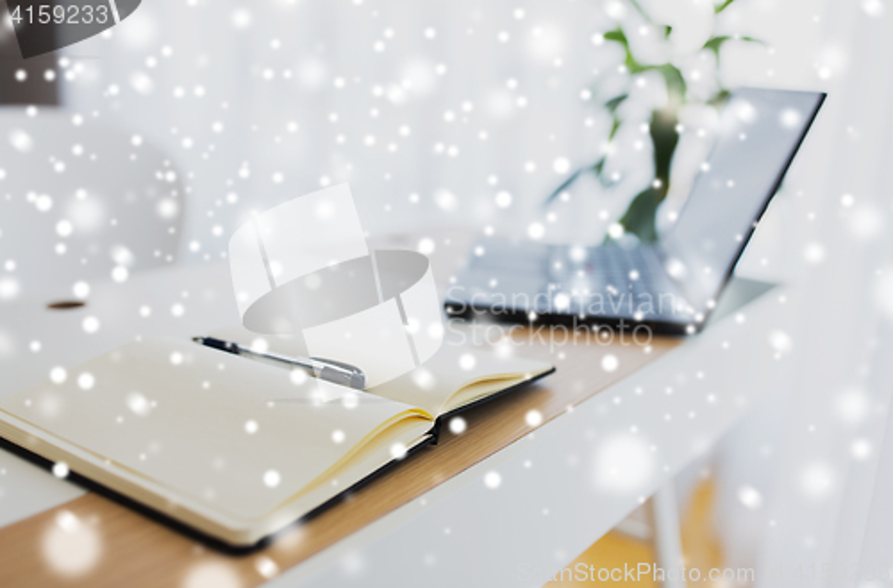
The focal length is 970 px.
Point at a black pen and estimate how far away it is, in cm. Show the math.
Pixel: (300, 363)
Edge pixels: (193, 338), (365, 379)
Span in pixels = sqrt((365 - 193)^2 + (379 - 338)^2) = 177 px
True span ≈ 11.8 cm
Depth = focal length * true span / span in pixels = 970 * 11.8 / 177 = 64.7 cm
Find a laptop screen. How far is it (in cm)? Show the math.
Pixel: (736, 186)
Edge pixels: (684, 290), (784, 92)
Span in pixels = sqrt((784 - 684)^2 + (290 - 92)^2) = 222 px
True span ≈ 19.9 cm
Depth = focal length * true span / span in pixels = 970 * 19.9 / 222 = 87.0 cm
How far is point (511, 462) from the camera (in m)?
0.586
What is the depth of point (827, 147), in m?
1.097
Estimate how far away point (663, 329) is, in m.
0.787
